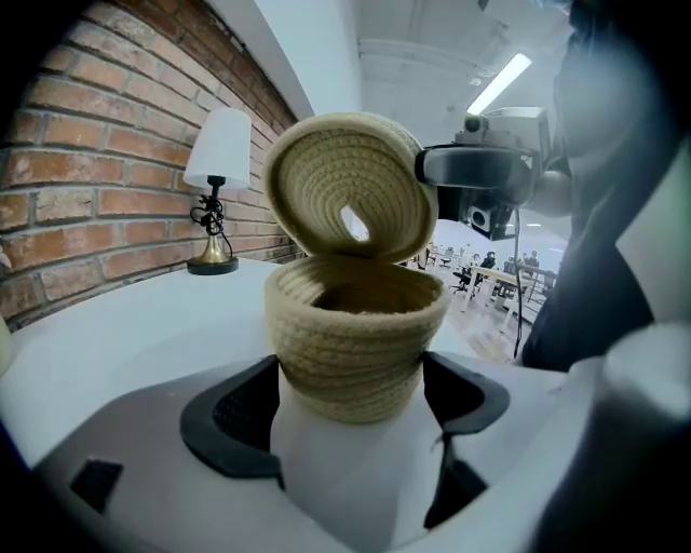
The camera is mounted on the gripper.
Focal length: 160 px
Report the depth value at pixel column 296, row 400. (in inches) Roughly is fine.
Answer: 4 inches
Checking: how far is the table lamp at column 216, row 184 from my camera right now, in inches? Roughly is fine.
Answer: 11 inches
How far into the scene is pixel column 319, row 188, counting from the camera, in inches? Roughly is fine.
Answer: 5 inches
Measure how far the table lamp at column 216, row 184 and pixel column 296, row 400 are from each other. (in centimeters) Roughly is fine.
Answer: 44 centimeters
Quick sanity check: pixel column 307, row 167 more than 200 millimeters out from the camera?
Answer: nope
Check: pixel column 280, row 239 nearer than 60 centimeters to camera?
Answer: nope
